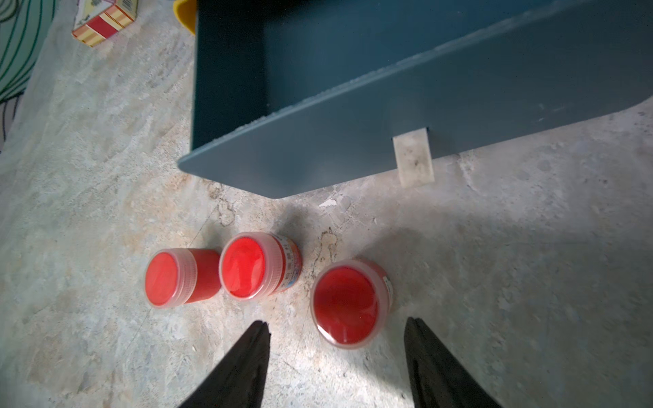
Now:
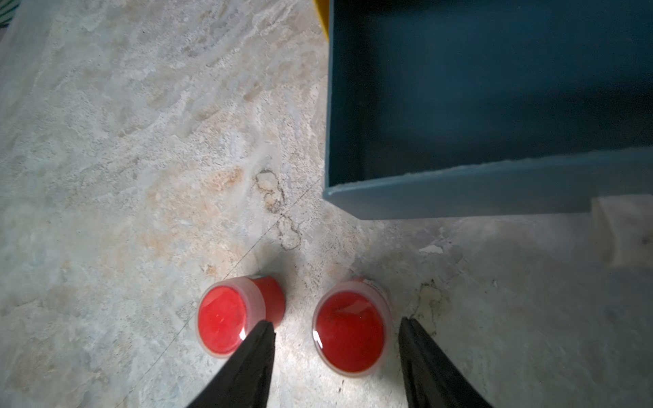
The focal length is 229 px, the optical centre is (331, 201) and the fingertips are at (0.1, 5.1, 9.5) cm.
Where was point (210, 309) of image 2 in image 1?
[152, 273]
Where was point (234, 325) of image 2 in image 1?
[168, 282]
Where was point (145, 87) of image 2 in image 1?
[121, 119]
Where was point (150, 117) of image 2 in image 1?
[125, 142]
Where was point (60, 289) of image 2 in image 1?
[64, 293]
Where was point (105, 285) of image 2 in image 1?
[96, 283]
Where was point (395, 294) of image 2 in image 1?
[303, 245]
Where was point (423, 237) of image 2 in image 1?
[321, 194]
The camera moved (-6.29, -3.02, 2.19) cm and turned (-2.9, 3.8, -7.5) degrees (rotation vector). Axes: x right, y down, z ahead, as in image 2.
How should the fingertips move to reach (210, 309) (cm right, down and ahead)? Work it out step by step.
Match in image 1: (152, 273)
Lens distortion: small
Without the rotation = (152, 273) rotated by (2.9, -3.8, 7.5) degrees = (121, 238)
Parallax in x = 121 - 210 = -89 px
Pixels from centre = 121 - 331 = -210 px
Depth = (focal length * move right - pixels from centre * move ahead) / parallax = (229 * (-6.29) - (-210) * 2.19) / (-89) = (-1440.41 - (-459.9)) / (-89) = -980.51 / (-89) = 11.0 cm
Right of the camera ~ -5.8 cm
Down from the camera ~ 4.9 cm
From the fingertips = (right, down, depth) - fingertips = (-5.8, 4.9, 11.0) - (0.1, 5.1, 9.5) = (-5.9, -0.2, 1.5) cm
Between the fingers? no
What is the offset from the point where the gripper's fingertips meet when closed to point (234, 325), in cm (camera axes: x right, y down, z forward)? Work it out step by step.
Match in image 1: (168, 282)
Lens distortion: small
Without the rotation = (168, 282) rotated by (2.9, -3.8, 7.5) degrees = (138, 249)
Parallax in x = 138 - 234 = -96 px
Pixels from centre = 138 - 331 = -193 px
Depth = (focal length * move right - pixels from centre * move ahead) / parallax = (229 * (-6.29) - (-193) * 2.19) / (-96) = (-1440.41 - (-422.67)) / (-96) = -1017.74 / (-96) = 10.6 cm
Right of the camera ~ -4.5 cm
Down from the camera ~ 5.4 cm
From the fingertips = (right, down, depth) - fingertips = (-4.5, 5.4, 10.6) - (0.1, 5.1, 9.5) = (-4.6, 0.3, 1.1) cm
Between the fingers? maybe
